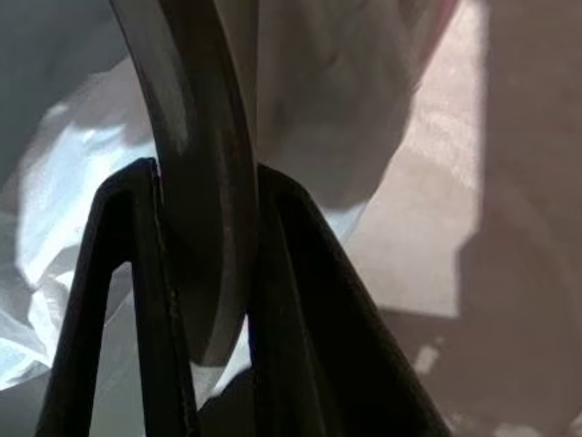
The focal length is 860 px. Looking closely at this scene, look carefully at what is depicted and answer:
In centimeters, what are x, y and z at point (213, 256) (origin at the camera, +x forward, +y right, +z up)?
(11.5, -1.1, -0.5)

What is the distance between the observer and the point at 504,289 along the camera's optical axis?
2.005 feet

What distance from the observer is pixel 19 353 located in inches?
7.01

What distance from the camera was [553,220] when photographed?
55.2 centimetres

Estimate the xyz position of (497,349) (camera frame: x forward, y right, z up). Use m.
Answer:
(0.671, 0.148, -0.097)

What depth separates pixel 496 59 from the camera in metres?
0.455

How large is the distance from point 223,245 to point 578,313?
0.554m

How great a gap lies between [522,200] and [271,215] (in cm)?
44.3

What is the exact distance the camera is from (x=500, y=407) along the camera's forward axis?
734 mm

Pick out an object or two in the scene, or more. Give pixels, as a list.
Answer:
- grey ring (199, 101)

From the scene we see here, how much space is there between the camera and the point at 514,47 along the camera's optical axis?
0.449 m

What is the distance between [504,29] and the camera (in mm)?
442

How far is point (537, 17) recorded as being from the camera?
43.5 cm

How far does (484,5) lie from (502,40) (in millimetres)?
23
